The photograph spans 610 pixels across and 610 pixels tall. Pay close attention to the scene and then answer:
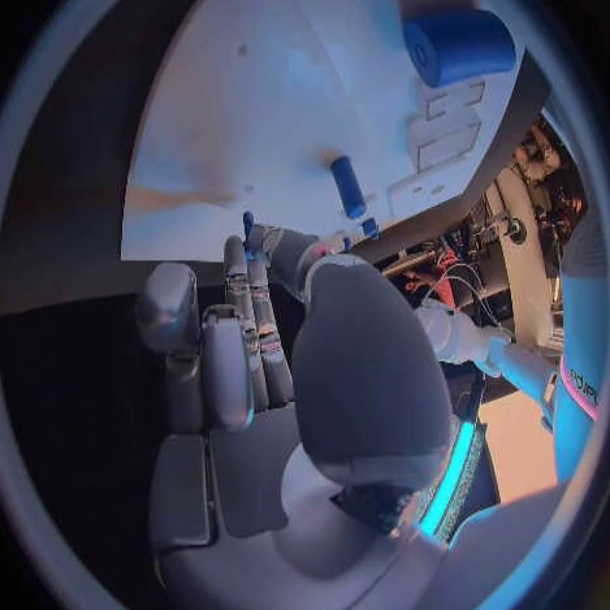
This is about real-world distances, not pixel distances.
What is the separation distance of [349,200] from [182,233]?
156mm

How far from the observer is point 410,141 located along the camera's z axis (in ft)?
0.370

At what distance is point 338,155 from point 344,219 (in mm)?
117

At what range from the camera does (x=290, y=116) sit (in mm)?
84

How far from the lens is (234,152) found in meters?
0.094

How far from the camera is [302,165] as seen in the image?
0.128 meters

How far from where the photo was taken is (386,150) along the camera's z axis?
0.422 ft

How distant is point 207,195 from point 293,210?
0.312ft

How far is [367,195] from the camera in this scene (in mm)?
196

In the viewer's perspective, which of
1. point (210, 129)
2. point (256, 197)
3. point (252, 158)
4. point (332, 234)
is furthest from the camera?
point (332, 234)

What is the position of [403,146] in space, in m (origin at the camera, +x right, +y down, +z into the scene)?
(0.095, -0.120, 0.126)

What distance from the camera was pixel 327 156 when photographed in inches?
4.93

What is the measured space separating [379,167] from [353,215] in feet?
0.263

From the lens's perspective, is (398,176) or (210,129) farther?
(398,176)

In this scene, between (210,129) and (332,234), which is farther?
(332,234)

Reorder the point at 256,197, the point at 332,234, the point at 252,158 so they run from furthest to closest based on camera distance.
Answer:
the point at 332,234 > the point at 256,197 > the point at 252,158

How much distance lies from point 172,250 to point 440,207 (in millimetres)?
492

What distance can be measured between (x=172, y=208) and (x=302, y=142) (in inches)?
4.35

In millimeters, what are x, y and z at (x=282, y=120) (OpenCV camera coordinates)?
(-13, -92, 85)

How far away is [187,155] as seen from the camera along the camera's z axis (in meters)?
0.079

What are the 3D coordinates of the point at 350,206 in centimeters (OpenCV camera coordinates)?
(3.3, -5.7, 11.7)

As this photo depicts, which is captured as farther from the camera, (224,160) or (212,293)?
(212,293)

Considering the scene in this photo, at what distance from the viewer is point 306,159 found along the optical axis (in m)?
0.122
